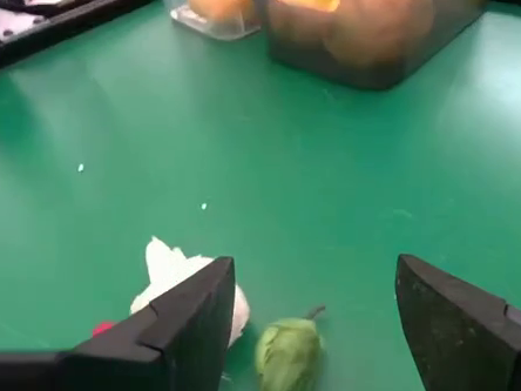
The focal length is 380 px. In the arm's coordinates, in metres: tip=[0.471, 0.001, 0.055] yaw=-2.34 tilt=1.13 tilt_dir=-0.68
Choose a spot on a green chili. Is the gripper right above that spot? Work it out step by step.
Green chili: pixel (286, 355)
Going straight down, the gripper lands at: (335, 361)
Gap right in the image ≈ -0.016 m
Gap up in the image ≈ -0.005 m
Image right, in the arm's axes = (cos(yaw), sin(yaw)) = (cos(-2.34), sin(-2.34)) = (-0.696, -0.718)
Image up, in the arm's axes = (-sin(yaw), cos(yaw)) = (0.718, -0.696)
Move = gap right · image right + gap up · image up = -0.016 · (-0.696, -0.718) + (-0.005) · (0.718, -0.696) = (0.008, 0.015) m
Goal = tip + move = (0.471, 0.001) + (0.008, 0.015) = (0.479, 0.016) m
Distance to move = √(0.008² + 0.015²) = 0.017 m
Lined up (within 0.02 m)? 0.017 < 0.02, so yes
